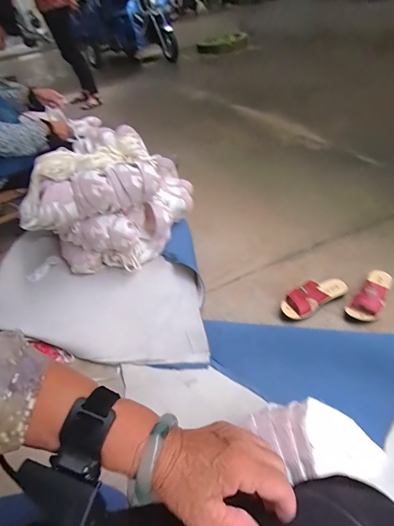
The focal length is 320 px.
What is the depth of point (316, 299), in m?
0.94
